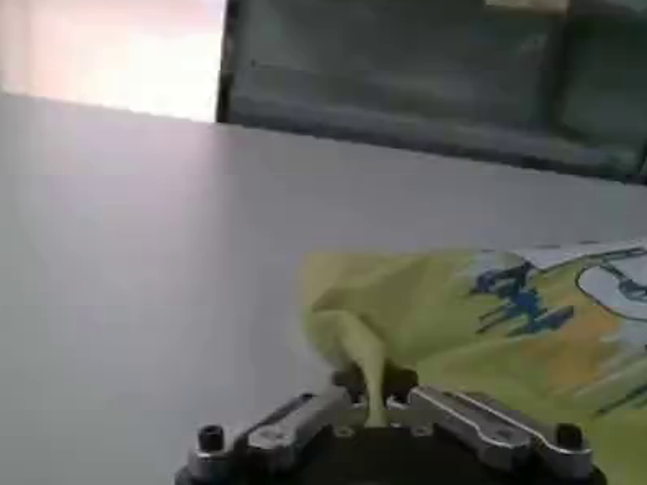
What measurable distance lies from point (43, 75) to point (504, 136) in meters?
1.32

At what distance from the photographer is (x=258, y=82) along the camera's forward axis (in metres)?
1.21

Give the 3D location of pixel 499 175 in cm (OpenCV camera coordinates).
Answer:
(18.3, -7.0, 55.7)

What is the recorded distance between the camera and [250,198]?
38.8 centimetres

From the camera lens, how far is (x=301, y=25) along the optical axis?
4.646ft

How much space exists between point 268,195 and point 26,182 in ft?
0.52

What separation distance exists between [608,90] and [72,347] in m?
1.71

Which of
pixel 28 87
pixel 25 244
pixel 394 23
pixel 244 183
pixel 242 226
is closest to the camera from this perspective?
pixel 25 244

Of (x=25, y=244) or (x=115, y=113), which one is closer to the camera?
(x=25, y=244)

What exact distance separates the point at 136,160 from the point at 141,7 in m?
1.33

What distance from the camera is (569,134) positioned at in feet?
4.38

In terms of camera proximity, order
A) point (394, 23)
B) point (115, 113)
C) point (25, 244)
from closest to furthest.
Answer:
point (25, 244)
point (115, 113)
point (394, 23)

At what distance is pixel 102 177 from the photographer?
384mm

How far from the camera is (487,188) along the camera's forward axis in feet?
1.66

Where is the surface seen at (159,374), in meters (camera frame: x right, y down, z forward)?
(-0.062, 0.050, 0.205)

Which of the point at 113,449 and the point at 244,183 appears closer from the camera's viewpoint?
the point at 113,449

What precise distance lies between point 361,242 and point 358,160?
0.19m

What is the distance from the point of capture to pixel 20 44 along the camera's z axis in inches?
61.76

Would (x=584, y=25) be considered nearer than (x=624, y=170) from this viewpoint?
No

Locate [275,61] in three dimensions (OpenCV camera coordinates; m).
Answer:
(-0.128, -0.483, 1.445)

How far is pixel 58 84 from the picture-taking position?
5.324 feet

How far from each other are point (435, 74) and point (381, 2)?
24.9 cm

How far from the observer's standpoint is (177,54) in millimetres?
1611
